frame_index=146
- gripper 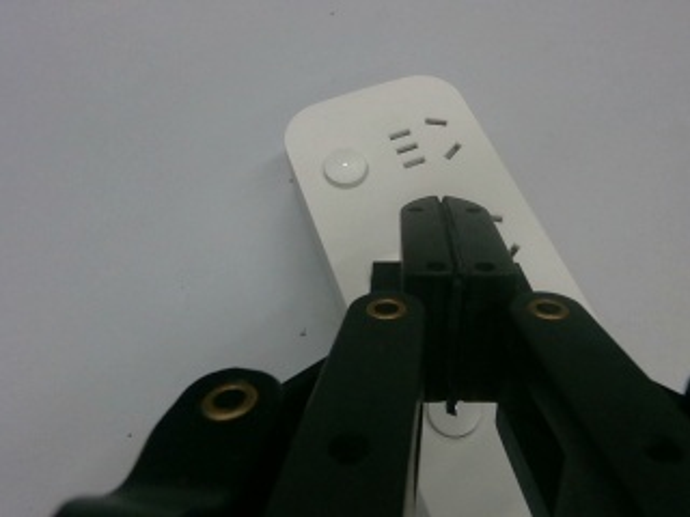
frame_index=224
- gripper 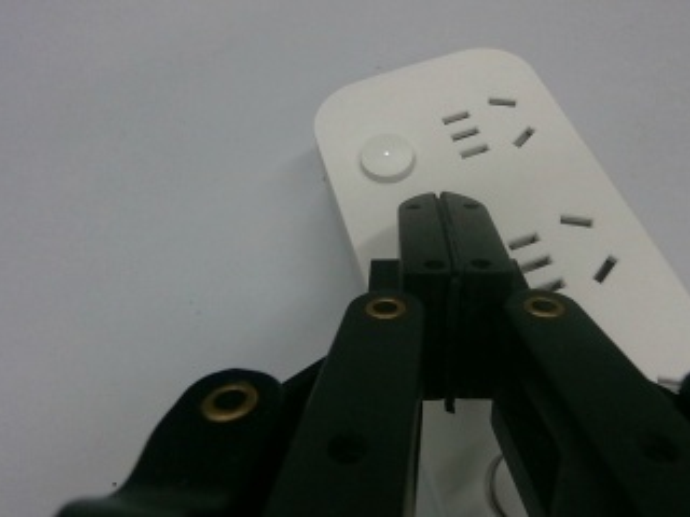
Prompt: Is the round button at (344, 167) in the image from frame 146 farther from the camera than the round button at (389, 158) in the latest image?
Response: yes

